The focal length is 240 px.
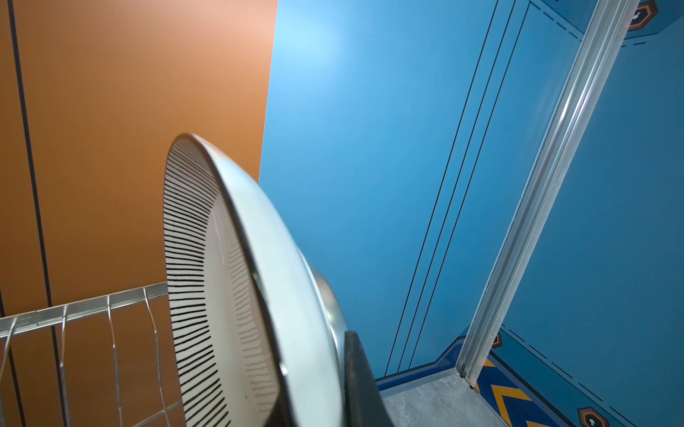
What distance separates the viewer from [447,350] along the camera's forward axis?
2.072ft

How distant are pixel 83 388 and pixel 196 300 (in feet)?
0.906

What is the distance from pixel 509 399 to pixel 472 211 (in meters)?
0.447

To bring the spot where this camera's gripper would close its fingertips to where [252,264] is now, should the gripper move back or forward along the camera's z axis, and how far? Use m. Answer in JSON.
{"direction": "back", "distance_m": 0.033}

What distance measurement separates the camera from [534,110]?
482 mm

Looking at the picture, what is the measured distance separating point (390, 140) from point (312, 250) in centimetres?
19.9

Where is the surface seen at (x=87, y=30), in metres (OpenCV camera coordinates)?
(-0.216, -0.145, 0.210)

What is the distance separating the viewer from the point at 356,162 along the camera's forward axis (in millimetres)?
355

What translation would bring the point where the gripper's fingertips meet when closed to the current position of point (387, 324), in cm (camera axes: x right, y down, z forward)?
(11.4, 17.9, 40.6)

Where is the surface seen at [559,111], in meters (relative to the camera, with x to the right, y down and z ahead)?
(0.468, -0.184, 0.498)

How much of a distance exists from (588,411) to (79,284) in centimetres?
83.5

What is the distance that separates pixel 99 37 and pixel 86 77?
0.035m

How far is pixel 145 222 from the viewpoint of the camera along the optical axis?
0.272 meters

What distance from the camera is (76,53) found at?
8.33 inches

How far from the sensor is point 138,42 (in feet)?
0.738

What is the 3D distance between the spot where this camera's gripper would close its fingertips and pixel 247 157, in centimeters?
24.9

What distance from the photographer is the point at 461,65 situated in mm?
379

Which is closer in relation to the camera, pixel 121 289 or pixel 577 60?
pixel 121 289

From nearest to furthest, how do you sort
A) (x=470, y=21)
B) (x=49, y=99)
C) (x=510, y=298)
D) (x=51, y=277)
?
(x=49, y=99) < (x=51, y=277) < (x=470, y=21) < (x=510, y=298)

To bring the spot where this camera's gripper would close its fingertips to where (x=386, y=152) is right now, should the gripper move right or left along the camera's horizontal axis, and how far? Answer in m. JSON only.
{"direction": "right", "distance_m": 0.082}

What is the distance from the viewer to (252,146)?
292mm

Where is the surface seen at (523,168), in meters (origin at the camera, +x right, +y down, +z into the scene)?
(0.415, -0.079, 0.524)

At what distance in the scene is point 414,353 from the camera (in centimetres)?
57.4

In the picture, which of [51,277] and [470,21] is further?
[470,21]

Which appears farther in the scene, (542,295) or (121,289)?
(542,295)

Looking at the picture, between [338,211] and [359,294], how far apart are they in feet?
0.548

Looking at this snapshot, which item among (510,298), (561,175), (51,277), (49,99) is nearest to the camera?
(49,99)
